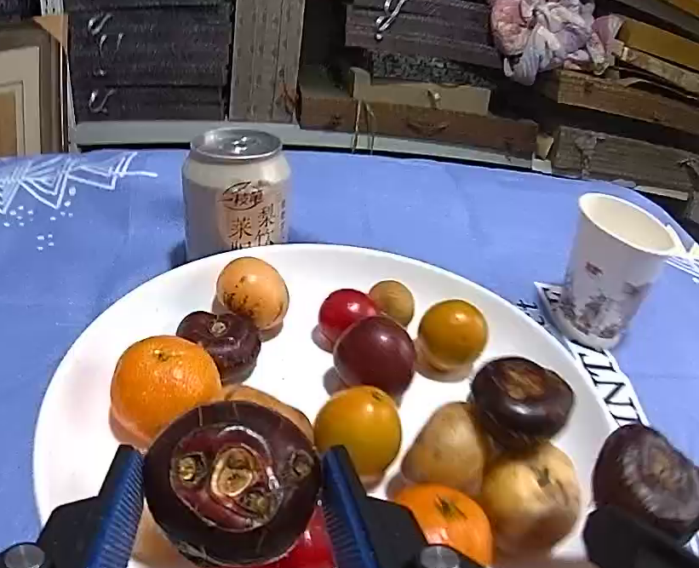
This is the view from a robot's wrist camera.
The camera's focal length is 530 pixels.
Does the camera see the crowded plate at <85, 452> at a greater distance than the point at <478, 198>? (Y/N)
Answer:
N.
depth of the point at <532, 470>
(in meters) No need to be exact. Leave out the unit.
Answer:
0.18
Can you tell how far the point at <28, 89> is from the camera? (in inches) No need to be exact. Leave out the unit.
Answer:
38
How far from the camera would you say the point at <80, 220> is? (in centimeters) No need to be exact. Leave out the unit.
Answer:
36
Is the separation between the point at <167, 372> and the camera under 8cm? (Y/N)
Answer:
N.
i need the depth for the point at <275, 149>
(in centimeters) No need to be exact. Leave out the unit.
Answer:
29
